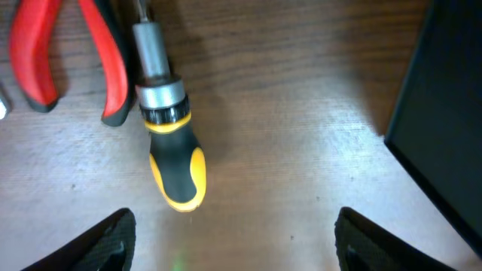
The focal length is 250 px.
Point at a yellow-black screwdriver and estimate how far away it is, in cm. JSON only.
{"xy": [178, 162], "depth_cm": 12.1}
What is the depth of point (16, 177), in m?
0.17
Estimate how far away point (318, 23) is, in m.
0.12
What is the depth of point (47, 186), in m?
0.17
